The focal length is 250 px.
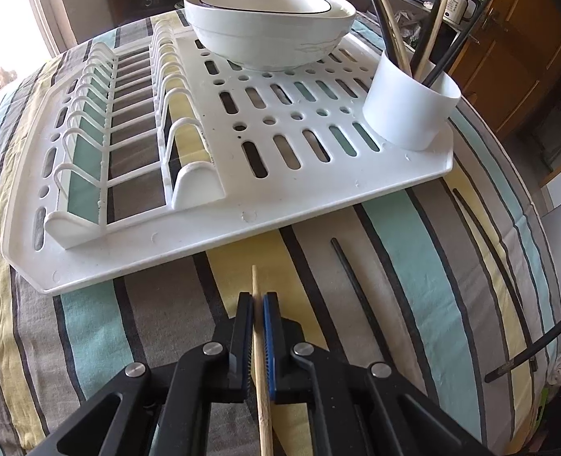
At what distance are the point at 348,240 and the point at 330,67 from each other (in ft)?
0.630

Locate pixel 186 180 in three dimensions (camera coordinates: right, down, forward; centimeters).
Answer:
(-4.6, -2.3, 11.5)

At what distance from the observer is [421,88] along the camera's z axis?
4.97 inches

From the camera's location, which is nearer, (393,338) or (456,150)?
(393,338)

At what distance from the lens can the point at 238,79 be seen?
0.195 meters

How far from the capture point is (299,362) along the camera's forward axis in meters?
0.074

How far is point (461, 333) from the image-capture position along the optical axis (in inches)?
5.38

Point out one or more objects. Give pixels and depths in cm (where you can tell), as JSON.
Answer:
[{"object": "black chopstick", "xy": [362, 298], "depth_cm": 13.6}, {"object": "white bowl", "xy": [269, 27], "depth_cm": 13.5}, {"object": "white utensil cup", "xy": [409, 109], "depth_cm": 14.6}, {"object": "striped tablecloth", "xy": [91, 341], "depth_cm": 10.3}, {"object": "white dish rack", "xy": [221, 211], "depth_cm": 13.6}, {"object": "wooden chopstick", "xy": [260, 353]}]

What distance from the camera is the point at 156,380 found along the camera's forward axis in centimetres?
6.2

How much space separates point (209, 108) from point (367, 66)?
0.189 metres

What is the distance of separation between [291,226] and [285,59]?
14.2 cm

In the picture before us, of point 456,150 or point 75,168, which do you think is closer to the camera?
point 75,168

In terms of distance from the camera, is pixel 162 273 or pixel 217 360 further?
pixel 162 273

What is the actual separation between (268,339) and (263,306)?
0.030 m

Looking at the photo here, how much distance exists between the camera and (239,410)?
10.4 cm

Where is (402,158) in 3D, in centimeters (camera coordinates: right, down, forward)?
(9.5, -5.3, 17.2)

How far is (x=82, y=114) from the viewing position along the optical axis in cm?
12.8

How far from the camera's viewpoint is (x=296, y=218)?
135 millimetres
